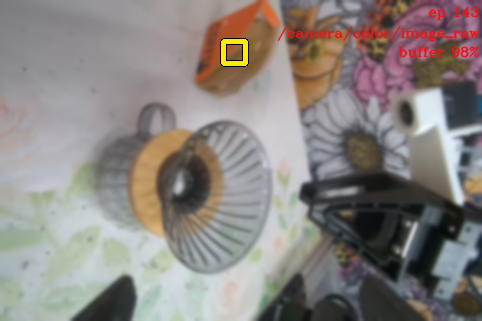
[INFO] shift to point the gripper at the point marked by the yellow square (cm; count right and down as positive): [-1.7, -6.4]
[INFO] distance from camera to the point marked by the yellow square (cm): 35.1
